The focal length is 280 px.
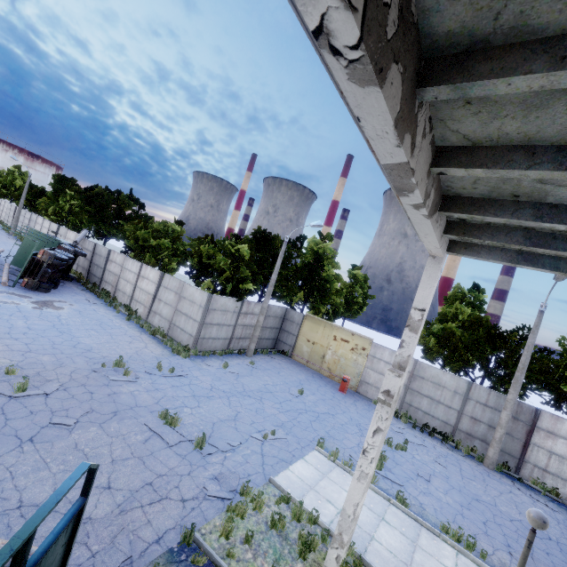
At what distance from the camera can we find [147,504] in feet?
22.0

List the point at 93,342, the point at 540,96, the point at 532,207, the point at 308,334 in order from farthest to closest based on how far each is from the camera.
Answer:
1. the point at 308,334
2. the point at 93,342
3. the point at 532,207
4. the point at 540,96

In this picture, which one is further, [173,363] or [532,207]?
[173,363]

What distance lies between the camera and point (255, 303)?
68.3ft

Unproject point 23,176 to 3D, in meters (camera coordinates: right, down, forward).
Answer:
(-52.96, -21.77, 57.96)

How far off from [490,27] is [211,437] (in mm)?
11328

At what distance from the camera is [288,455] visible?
1030 centimetres

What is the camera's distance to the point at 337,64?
200cm

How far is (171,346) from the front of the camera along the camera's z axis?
16997mm

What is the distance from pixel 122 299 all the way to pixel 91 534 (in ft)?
64.9

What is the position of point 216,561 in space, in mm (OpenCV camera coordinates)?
(-1379, 5712, 5839)

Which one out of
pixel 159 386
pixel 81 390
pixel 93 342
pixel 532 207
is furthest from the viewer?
pixel 93 342

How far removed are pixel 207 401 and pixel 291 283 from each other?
1276cm

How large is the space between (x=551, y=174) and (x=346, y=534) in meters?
7.64

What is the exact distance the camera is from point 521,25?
82.6 inches

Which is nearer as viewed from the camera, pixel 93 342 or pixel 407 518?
pixel 407 518

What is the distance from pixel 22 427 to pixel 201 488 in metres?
5.15

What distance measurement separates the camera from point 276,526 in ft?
23.2

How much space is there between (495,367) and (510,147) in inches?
766

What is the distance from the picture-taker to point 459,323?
82.5 ft

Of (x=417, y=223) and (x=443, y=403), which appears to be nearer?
(x=417, y=223)

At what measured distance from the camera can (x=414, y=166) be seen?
124 inches

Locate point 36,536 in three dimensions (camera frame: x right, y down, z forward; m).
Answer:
(-4.64, 4.77, 5.35)
